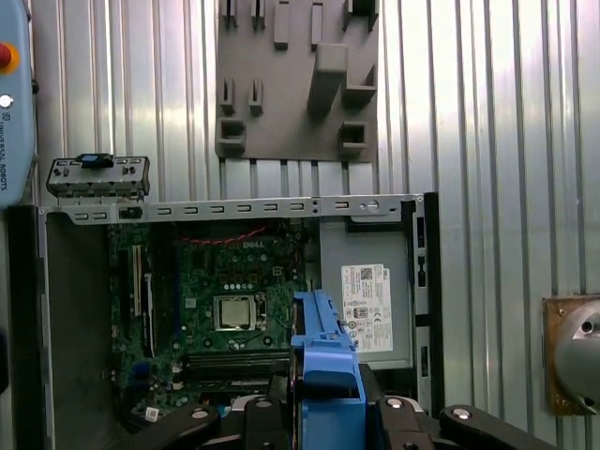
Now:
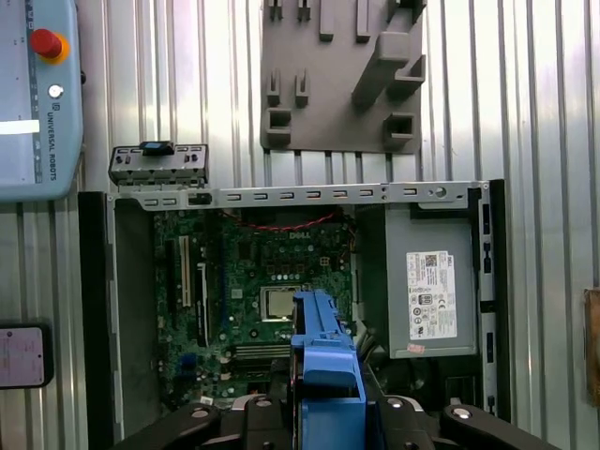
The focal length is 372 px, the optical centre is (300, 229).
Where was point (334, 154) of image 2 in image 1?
[290, 162]
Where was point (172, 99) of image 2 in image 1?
[127, 107]
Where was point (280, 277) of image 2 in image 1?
[233, 286]
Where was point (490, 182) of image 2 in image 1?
[424, 195]
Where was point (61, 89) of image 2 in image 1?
[11, 99]
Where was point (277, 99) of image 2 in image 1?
[231, 108]
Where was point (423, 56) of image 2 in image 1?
[375, 65]
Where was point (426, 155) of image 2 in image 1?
[383, 163]
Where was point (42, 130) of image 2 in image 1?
out of view
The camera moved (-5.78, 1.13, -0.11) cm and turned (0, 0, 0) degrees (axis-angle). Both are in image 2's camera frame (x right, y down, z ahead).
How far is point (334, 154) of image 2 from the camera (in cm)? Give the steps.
In image 1: (290, 162)
Lens distortion: small
Corrected for the turn = (290, 162) rotated by (0, 0, 0) degrees = (290, 162)
Parallax in x = 290 - 334 = -44 px
Pixels from centre = 290 - 300 = -10 px
Depth = (focal length * move right - pixels from centre * move ahead) / parallax = (372 * (-5.78) - (-10) * (-0.11)) / (-44) = (-2150.16 - 1.1) / (-44) = -2151.26 / (-44) = 48.9 cm
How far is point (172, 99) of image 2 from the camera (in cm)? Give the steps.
In image 1: (127, 107)
Lens distortion: small
Corrected for the turn = (127, 107) rotated by (0, 0, 0) degrees = (127, 107)
Parallax in x = 127 - 172 = -45 px
Pixels from centre = 127 - 300 = -173 px
Depth = (focal length * move right - pixels from centre * move ahead) / parallax = (372 * (-5.78) - (-173) * (-0.11)) / (-45) = (-2150.16 - 19.03) / (-45) = -2169.19 / (-45) = 48.2 cm
